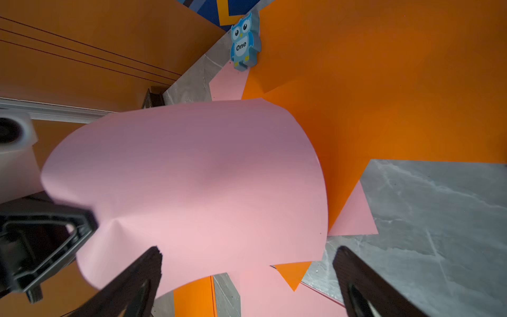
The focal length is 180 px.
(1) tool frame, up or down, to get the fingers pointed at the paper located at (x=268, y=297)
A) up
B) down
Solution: B) down
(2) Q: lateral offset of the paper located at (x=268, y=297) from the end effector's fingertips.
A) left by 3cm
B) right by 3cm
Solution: B) right by 3cm
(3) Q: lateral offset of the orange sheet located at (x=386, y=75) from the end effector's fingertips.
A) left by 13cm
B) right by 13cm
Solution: B) right by 13cm
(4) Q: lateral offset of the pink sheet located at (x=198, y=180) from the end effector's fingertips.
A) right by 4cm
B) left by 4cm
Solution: B) left by 4cm
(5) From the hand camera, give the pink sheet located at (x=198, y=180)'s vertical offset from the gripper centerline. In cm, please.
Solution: Up by 1cm.
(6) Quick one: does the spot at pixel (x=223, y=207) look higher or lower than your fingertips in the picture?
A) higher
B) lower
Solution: A) higher
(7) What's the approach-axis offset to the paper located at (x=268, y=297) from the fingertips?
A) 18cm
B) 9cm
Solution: B) 9cm
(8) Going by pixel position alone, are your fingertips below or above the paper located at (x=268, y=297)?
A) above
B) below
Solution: A) above
